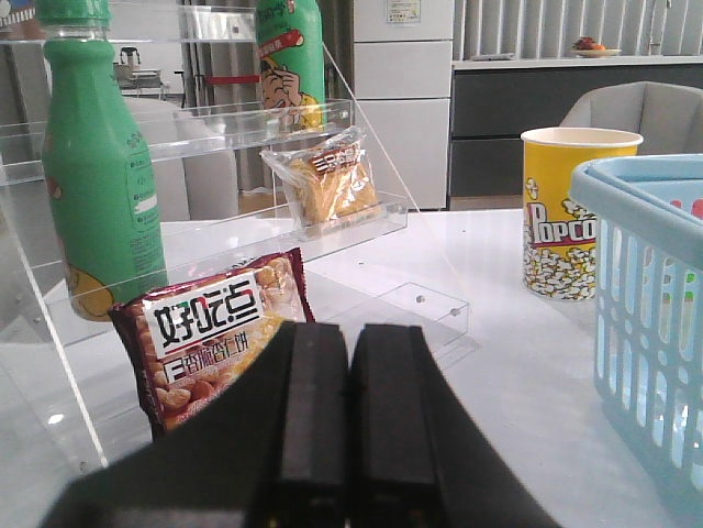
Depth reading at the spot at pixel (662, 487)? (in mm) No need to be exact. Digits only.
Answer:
345
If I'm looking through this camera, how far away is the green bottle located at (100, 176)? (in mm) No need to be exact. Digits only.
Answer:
337
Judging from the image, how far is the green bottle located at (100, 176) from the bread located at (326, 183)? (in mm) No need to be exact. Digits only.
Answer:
207
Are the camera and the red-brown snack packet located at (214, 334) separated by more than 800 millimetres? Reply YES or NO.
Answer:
NO
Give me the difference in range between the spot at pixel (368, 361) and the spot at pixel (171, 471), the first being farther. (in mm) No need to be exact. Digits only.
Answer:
31
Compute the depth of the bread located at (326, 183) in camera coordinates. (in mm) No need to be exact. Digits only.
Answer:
495
